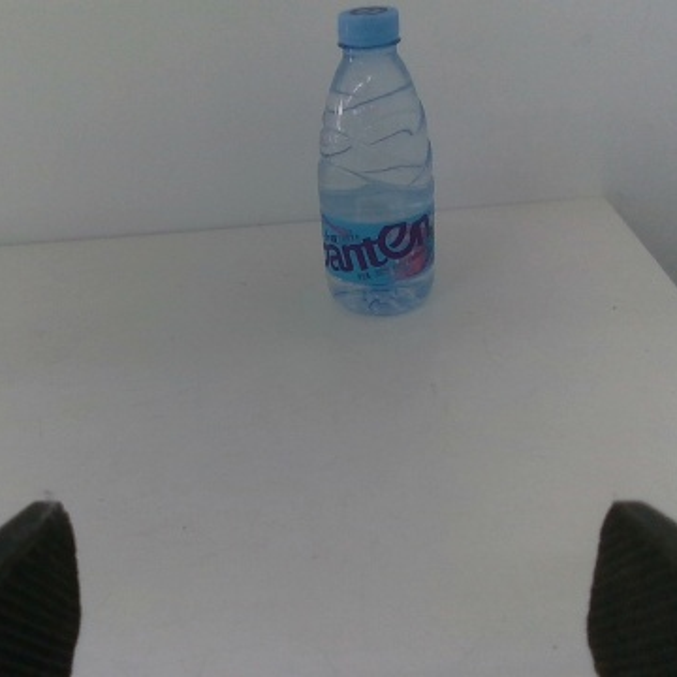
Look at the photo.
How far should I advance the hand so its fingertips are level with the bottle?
35.2cm
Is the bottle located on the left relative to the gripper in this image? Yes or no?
no
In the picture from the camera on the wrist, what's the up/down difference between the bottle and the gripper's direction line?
1.0cm up
